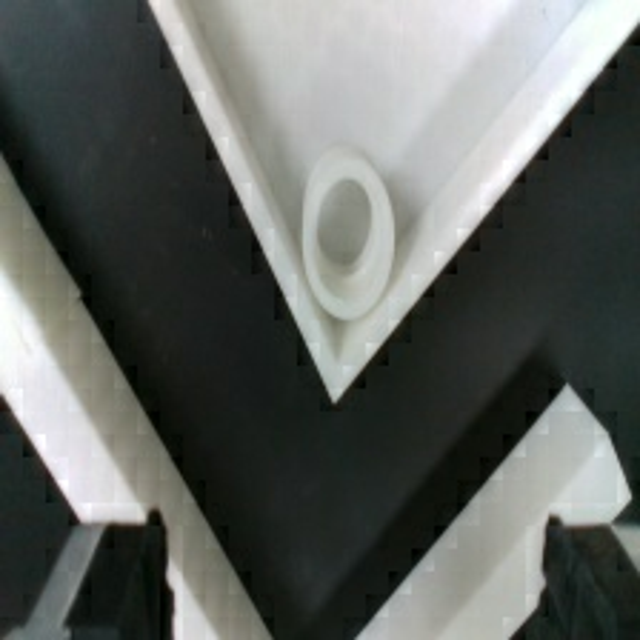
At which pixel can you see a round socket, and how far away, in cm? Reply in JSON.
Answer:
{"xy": [350, 235], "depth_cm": 18.1}

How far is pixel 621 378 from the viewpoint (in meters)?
0.203

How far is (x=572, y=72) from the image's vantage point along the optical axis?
15.1 centimetres

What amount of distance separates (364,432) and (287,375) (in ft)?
0.124

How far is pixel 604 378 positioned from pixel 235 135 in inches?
6.71

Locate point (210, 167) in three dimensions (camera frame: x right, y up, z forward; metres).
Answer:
(-0.046, 0.033, 0.180)

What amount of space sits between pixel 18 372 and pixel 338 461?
0.126 meters

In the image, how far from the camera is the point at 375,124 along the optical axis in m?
0.176

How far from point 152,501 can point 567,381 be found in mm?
180

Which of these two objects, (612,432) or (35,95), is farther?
(612,432)

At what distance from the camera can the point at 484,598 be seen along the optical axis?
0.189 meters

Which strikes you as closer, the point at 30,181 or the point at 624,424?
the point at 30,181

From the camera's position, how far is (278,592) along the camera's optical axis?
214mm

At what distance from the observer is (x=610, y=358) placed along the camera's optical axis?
20.1 cm

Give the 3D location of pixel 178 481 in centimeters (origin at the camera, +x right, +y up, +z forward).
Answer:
(-6.4, -4.1, 19.8)

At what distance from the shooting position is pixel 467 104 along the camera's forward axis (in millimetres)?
176

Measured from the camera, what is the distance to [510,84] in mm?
175
